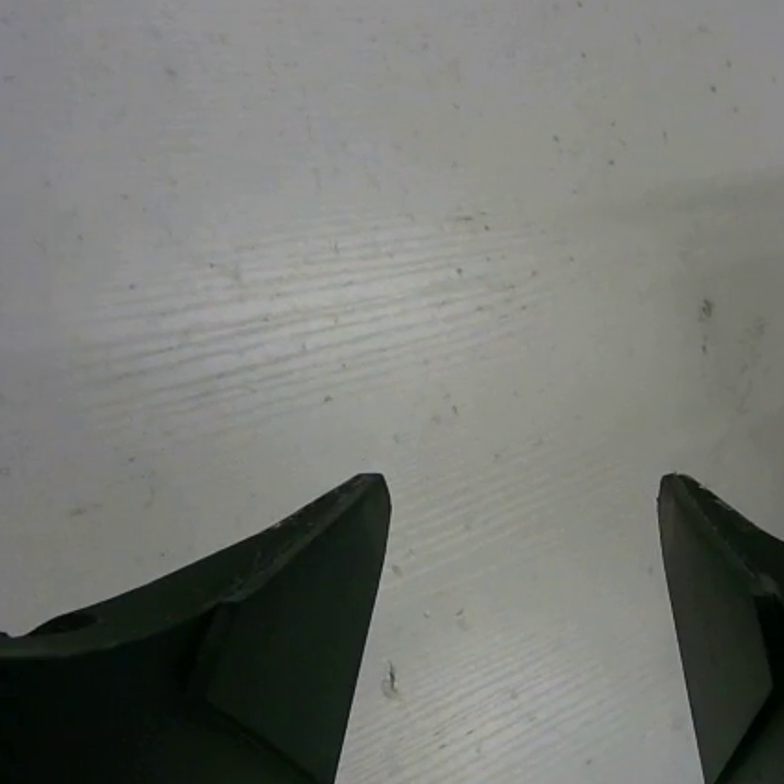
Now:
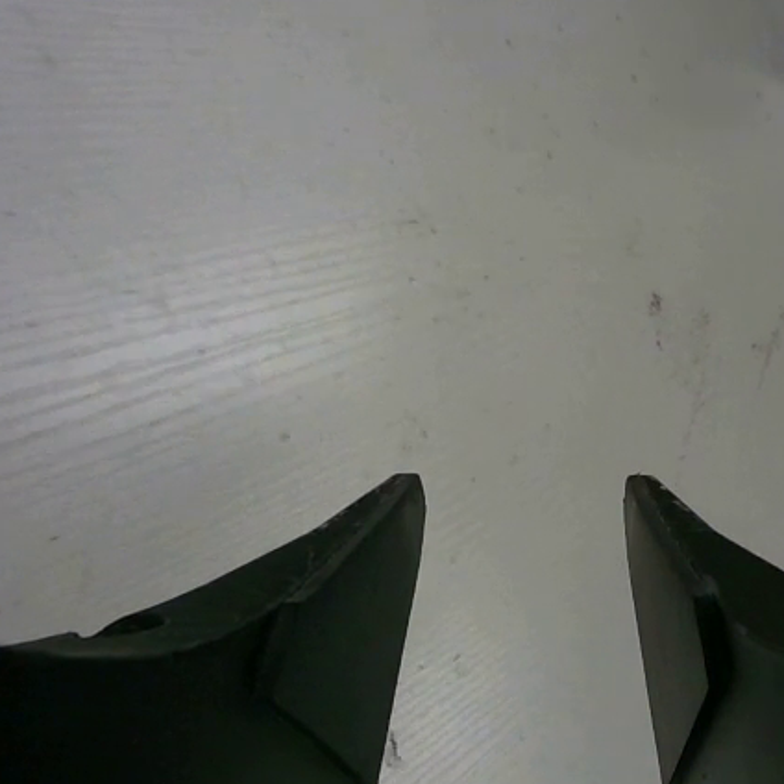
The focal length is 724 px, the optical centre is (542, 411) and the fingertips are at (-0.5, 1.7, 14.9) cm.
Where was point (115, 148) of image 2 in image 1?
[215, 145]
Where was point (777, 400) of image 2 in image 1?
out of view
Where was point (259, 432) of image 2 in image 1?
[306, 392]
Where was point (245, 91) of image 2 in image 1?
[329, 98]
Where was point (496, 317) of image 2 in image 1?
[538, 310]
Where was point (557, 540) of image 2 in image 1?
[574, 523]
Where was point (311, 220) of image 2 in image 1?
[374, 213]
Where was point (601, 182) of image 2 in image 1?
[663, 189]
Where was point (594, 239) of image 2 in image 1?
[648, 243]
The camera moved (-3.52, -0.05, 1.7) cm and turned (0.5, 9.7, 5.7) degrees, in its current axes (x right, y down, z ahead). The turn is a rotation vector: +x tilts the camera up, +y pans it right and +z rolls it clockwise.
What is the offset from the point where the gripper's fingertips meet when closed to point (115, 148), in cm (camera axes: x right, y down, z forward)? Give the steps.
Same point in image 1: (215, 145)
Lens distortion: small
With the camera's turn undone = (215, 145) rotated by (-0.5, -9.7, -5.7) degrees = (27, 169)
Shift in x = 27 − 115 = -88 px
Pixels from centre = 27 − 542 = -515 px
Depth = (focal length × move right − pixels from centre × move ahead) ÷ shift = (724 × (-3.52) − (-515) × 1.7) ÷ (-88) = (-2548.48 − (-875.5)) ÷ (-88) = -1672.98 ÷ (-88) = 19.0 cm
Right of the camera ≈ -11.4 cm
Down from the camera ≈ -7.0 cm
Offset = (right, down, depth) − fingertips = (-11.4, -7.0, 19.0) − (-0.5, 1.7, 14.9) = (-10.9, -8.7, 4.1) cm
Is that point where the fingertips would close? no
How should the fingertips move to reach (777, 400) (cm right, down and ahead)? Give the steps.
Same point in image 1: out of view, so can't triangulate
Estimated depth ≈ 35.3 cm
Right of the camera = (x − centre x) × depth ÷ focal length = (777 − 542) × 35.3 ÷ 724 = 11.5 cm
Down from the camera = (y − centre y) × depth ÷ focal length = (400 − 411) × 35.3 ÷ 724 = -0.5 cm
Offset = (right, down, depth) − fingertips = (11.5, -0.5, 35.3) − (-0.5, 1.7, 14.9) = (12.0, -2.2, 20.4) cm
Is that point where the fingertips would close? no
